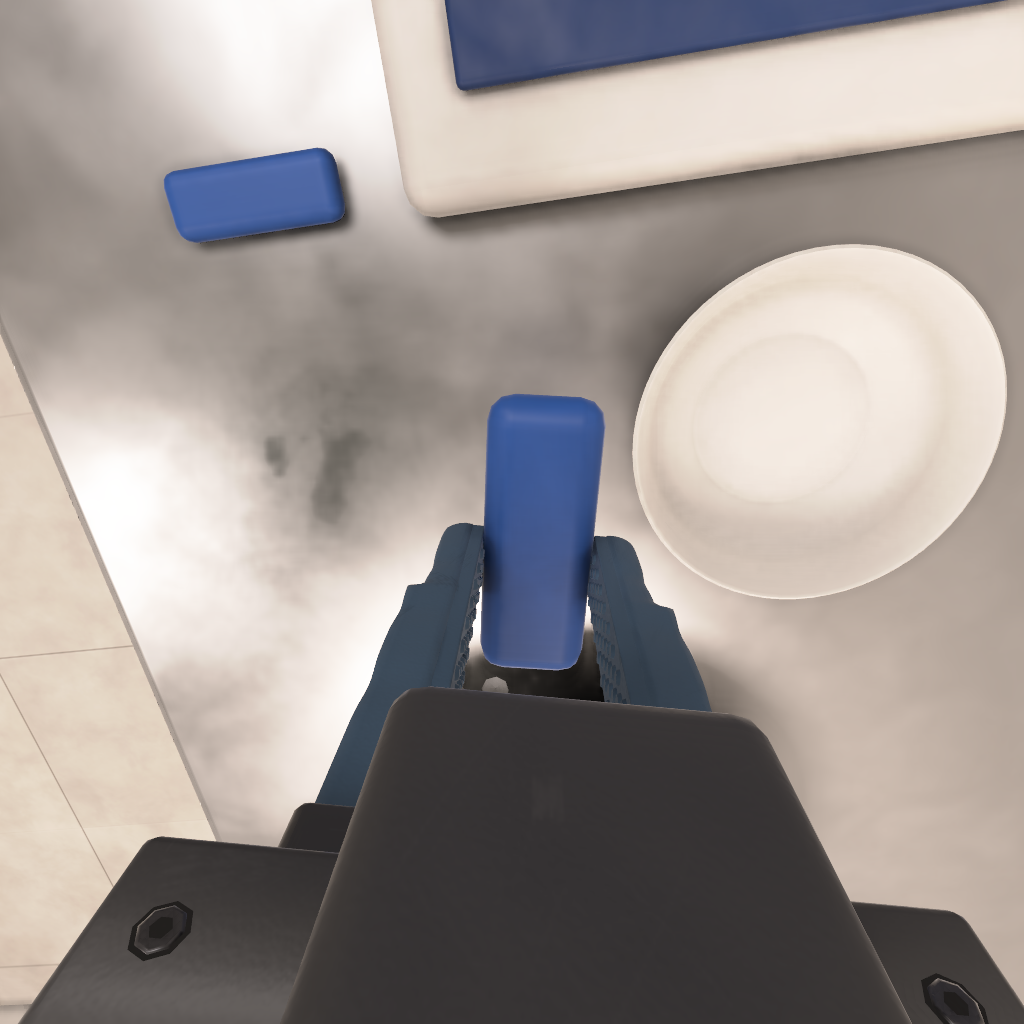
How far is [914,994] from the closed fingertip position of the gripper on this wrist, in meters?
0.12

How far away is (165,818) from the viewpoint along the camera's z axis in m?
1.72

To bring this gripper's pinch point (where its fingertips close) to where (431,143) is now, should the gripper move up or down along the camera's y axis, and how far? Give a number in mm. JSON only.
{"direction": "up", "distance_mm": 162}

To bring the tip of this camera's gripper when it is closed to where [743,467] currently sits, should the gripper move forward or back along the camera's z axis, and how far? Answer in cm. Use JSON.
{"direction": "forward", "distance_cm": 13.9}

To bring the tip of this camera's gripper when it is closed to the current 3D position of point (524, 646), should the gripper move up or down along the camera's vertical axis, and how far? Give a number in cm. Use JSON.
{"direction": "down", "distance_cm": 2.5}

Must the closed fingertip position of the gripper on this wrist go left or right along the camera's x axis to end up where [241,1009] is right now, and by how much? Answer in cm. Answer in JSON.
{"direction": "left", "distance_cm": 2.8}

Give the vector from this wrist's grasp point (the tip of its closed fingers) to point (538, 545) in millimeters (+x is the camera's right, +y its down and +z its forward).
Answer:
(0, -4, -14)

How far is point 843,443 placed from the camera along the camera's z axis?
0.30 metres

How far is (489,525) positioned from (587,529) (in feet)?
0.08

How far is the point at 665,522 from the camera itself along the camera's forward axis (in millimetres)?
288

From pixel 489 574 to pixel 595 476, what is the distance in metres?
0.04

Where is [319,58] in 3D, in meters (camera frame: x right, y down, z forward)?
(-0.083, -0.196, 0.255)

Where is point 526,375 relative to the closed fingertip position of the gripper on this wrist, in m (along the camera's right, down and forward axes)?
(0.000, -0.082, 0.133)

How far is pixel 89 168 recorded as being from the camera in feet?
0.90

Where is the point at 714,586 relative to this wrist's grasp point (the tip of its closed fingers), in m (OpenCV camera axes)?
(0.110, 0.030, 0.173)

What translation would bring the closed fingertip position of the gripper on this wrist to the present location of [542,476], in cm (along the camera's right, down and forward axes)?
(0.1, -2.2, -2.1)

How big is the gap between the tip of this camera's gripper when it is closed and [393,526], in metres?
0.18

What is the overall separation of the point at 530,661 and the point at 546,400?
0.07m

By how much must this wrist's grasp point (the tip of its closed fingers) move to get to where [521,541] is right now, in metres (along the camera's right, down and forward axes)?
(-0.005, -0.005, -0.014)

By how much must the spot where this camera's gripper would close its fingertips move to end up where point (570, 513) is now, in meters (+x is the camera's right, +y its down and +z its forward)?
(0.008, -0.012, -0.017)
